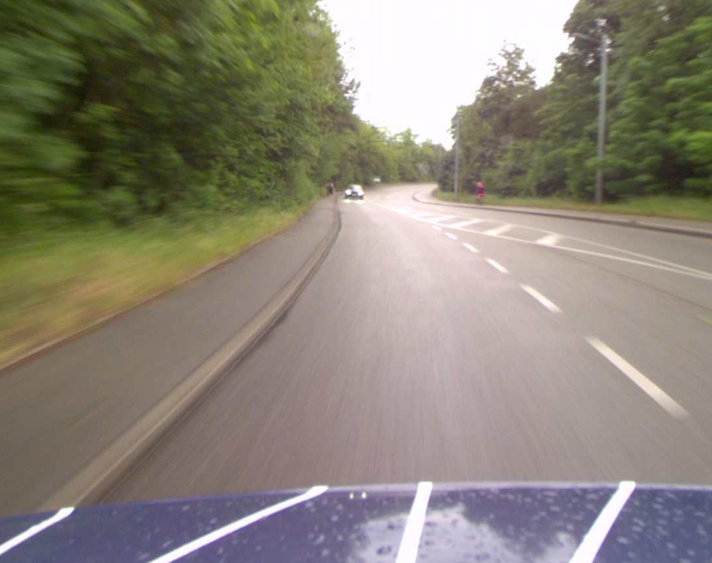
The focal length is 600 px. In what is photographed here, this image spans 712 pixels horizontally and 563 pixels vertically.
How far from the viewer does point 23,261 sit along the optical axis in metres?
7.56

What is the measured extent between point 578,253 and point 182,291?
8105mm

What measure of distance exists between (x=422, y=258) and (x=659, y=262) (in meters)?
4.67

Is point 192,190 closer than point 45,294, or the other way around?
point 45,294

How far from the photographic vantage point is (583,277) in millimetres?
9312

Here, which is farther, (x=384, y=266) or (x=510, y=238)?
(x=510, y=238)

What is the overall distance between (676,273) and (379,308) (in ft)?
16.9

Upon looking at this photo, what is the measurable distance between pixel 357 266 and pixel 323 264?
770 millimetres

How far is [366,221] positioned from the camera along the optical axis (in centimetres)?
2396

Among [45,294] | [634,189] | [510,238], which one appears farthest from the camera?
[634,189]

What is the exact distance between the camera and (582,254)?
11914 mm

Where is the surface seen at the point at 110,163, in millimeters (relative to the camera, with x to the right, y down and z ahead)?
(-3940, -1973, 10179)

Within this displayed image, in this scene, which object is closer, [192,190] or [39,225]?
[39,225]

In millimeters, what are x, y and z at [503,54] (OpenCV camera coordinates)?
(15047, -22688, 56431)

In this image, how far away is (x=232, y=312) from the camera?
7419mm

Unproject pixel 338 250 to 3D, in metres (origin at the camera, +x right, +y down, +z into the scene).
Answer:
(-0.30, -0.79, 14.58)

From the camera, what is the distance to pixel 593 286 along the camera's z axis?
8.56m

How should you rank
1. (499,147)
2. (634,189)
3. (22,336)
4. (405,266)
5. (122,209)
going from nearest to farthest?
(22,336), (122,209), (405,266), (634,189), (499,147)

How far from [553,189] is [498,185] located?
6.86 meters

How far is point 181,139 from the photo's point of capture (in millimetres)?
11922

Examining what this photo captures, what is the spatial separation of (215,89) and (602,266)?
843 cm

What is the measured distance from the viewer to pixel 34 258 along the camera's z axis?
7171mm

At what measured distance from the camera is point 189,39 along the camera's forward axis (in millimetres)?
9914
